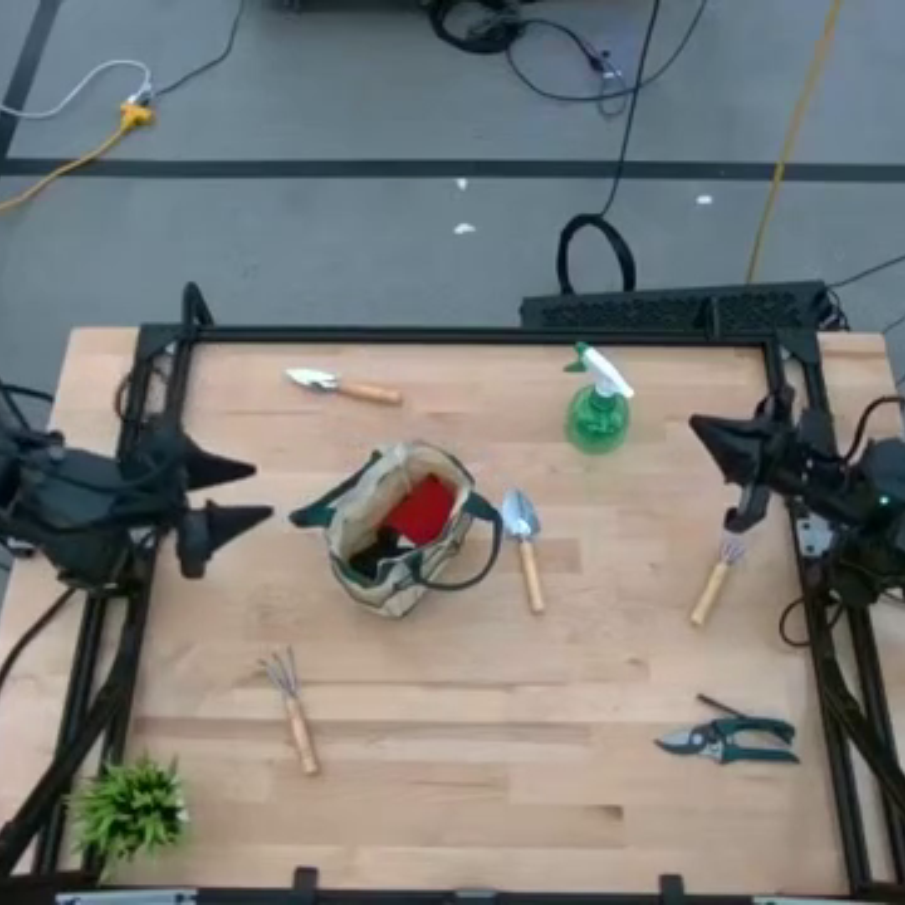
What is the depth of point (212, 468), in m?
0.829
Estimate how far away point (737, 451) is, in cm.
83.6
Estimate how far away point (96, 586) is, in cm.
91.8
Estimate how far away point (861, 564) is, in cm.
89.0
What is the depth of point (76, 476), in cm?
65.3
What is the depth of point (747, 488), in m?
0.826
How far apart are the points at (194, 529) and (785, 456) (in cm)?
58.8
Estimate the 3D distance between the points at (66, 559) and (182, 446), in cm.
27.7
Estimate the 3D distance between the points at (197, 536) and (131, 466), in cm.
10.5
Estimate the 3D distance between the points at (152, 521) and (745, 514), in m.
0.574
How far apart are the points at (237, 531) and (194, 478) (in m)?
0.089
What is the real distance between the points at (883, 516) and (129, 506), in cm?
73.7
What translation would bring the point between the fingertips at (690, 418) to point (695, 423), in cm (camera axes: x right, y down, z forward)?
0.4, 0.6, -0.5
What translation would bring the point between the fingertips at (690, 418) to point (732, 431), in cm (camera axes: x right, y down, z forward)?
4.5, 1.4, -0.3
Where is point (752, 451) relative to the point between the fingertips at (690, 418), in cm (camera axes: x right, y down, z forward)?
5.5, 3.5, -3.4
